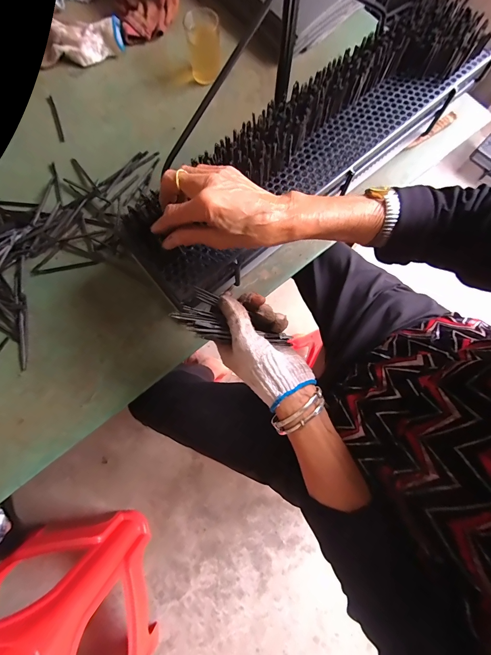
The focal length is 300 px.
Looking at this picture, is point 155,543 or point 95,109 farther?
point 155,543

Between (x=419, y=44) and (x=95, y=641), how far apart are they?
1.511 metres

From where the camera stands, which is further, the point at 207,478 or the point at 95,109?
the point at 207,478

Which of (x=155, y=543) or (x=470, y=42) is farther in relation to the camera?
(x=155, y=543)

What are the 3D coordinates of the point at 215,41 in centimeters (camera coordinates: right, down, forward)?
(-5.1, -48.5, 50.1)

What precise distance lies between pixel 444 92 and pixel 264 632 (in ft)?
4.510

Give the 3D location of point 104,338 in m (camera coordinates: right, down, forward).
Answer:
(-0.213, 0.016, 0.447)

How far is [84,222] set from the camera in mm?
492

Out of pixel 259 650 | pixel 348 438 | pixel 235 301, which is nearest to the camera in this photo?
pixel 235 301

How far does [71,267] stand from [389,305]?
1.691 ft

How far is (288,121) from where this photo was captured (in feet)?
1.253

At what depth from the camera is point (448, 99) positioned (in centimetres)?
45.3

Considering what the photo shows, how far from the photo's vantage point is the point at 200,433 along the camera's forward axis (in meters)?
0.533

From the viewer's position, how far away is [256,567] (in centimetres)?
93.0

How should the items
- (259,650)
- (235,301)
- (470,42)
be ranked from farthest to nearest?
(259,650) → (470,42) → (235,301)

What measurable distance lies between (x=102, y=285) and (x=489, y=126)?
164.2 centimetres

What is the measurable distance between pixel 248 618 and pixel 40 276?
43.96 inches

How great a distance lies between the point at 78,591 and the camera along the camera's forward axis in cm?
66.5

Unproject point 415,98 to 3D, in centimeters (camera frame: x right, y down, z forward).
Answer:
(24.7, -33.2, 42.9)

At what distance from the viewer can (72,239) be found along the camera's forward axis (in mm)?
480

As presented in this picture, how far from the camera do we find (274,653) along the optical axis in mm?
885

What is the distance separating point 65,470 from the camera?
0.928 metres

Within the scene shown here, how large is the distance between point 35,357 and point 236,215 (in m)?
0.385
